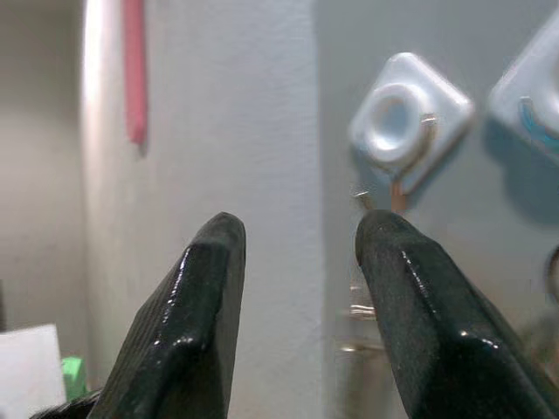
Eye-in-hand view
What depth would a depth sensor at the camera report for the surface at (266, 105)? No need to be exact. Say it as you would aloud.
twenty centimetres
What depth would a depth sensor at the camera report for the surface at (424, 249)? No need to be exact. Say it as you would aloud.
eight centimetres
What depth would a depth sensor at the camera report for the surface at (554, 217)? No need to be exact. Say it as you would aloud.
eight centimetres
